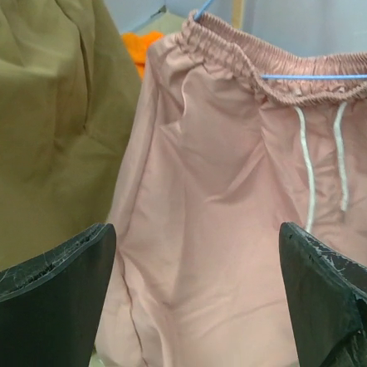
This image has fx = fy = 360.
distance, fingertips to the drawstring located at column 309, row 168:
9.9 in.
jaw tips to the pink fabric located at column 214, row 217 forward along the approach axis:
7.5 in.
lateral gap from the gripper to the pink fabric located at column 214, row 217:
Right 0.3 in.
